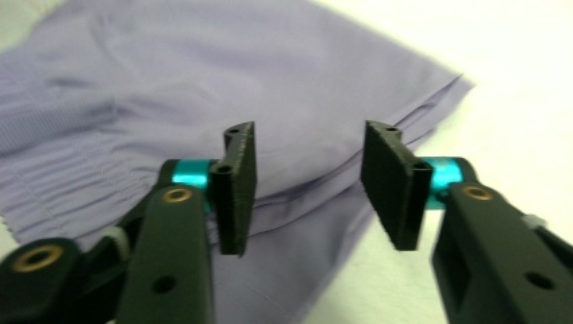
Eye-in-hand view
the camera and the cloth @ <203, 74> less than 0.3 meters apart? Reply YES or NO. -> YES
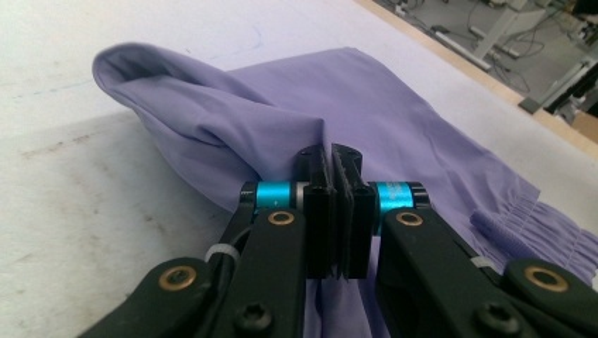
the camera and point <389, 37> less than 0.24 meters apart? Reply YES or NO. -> NO
